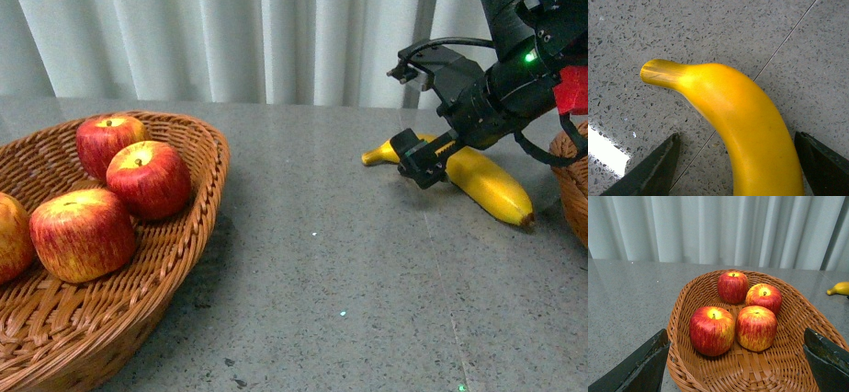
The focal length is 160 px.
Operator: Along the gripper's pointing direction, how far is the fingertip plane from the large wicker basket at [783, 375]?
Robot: About 6.2 centimeters.
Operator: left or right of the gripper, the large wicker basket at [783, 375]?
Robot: Hmm, right.
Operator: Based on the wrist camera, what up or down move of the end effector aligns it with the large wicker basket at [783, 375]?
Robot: Target offset 13.9 centimeters down.
